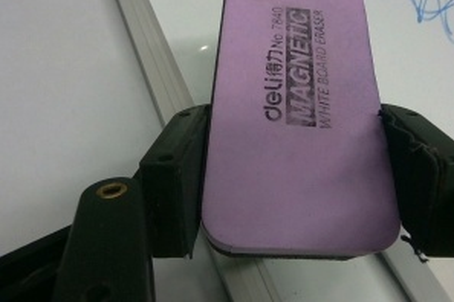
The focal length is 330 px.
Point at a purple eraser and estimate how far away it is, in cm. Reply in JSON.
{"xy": [300, 199], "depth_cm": 8.2}
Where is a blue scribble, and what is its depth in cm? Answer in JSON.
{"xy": [433, 6], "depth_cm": 25.9}
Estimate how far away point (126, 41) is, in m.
0.187
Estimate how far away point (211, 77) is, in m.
0.181
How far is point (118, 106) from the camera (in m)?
0.166
